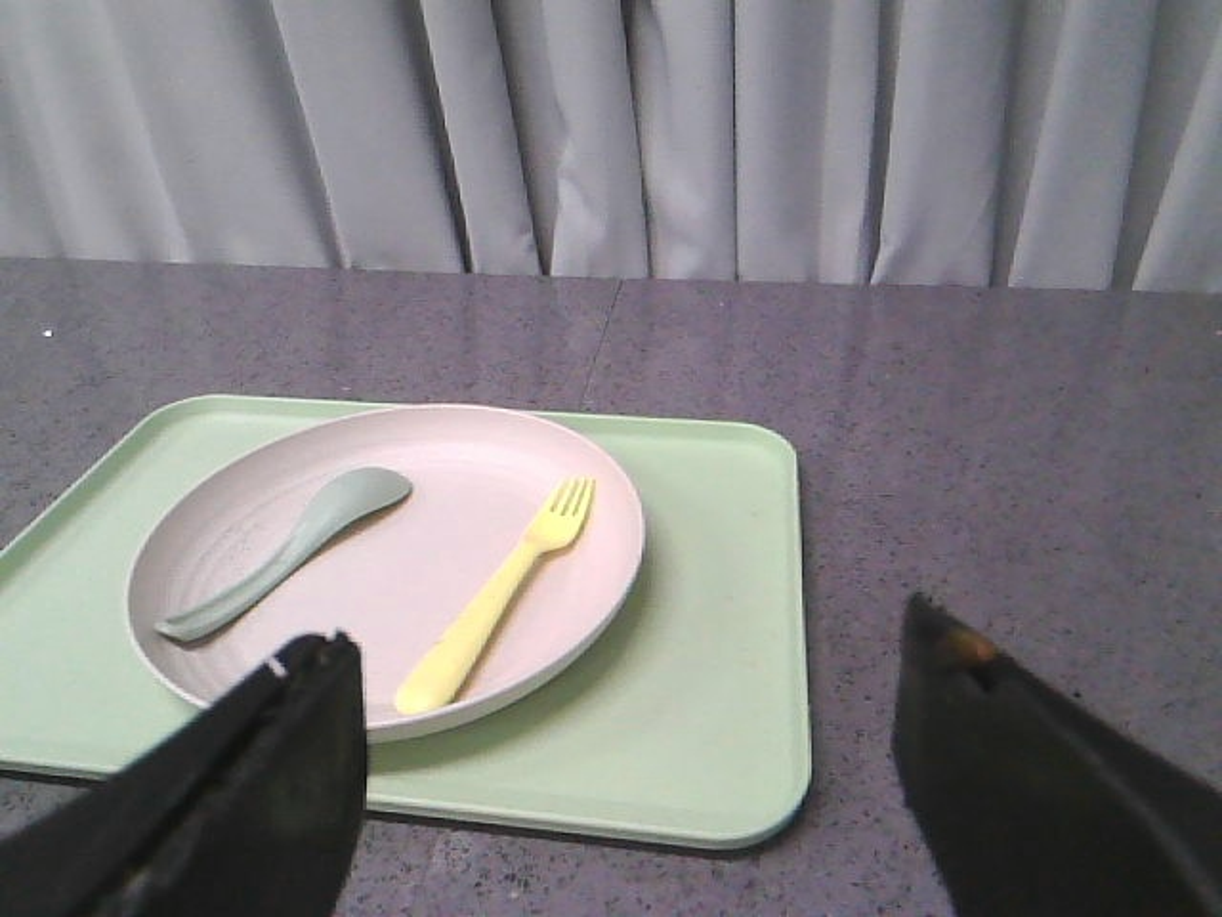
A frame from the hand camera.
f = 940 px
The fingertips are 7.9 in off the table.
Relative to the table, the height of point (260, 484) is 0.8 in.
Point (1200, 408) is 0.0 in above the table.
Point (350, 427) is 1.2 in above the table.
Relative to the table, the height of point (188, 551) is 0.8 in.
